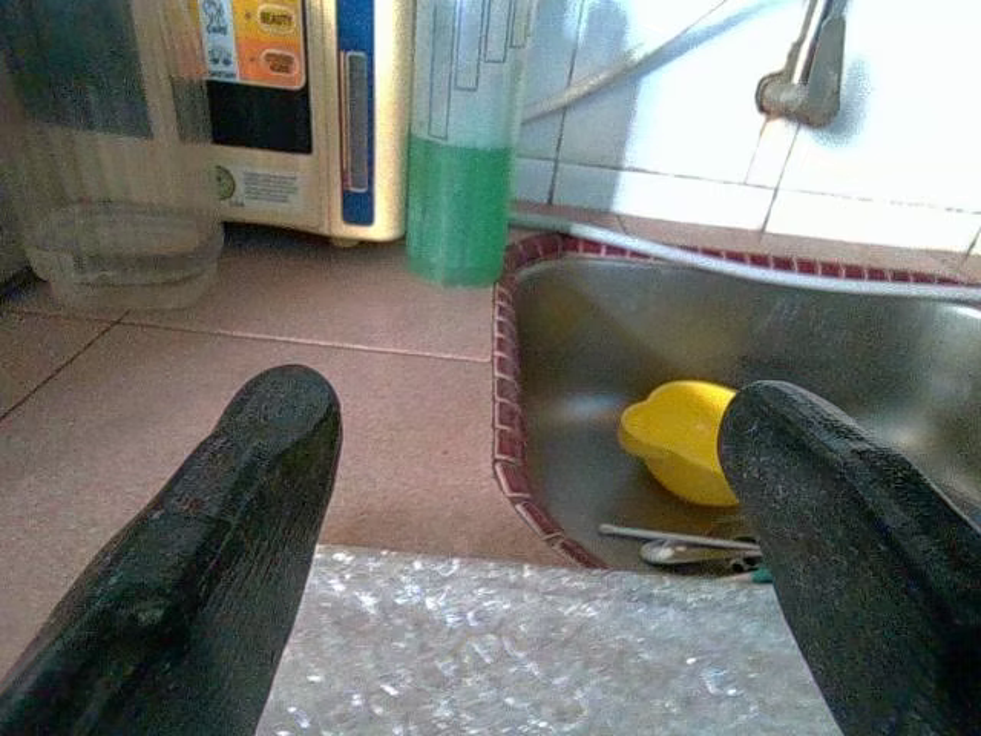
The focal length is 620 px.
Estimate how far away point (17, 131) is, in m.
0.259
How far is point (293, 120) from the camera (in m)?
0.317
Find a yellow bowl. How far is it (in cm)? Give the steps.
Location: (669, 430)
Edge pixels: (674, 382), (679, 496)
Size in the image = sqrt((679 - 674)^2 + (496 - 382)^2) = 114 px
True size: about 8.5 cm
Depth = focal length * true size / size in the image = 620 * 8.5 / 114 = 46.2 cm
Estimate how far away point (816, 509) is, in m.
0.077
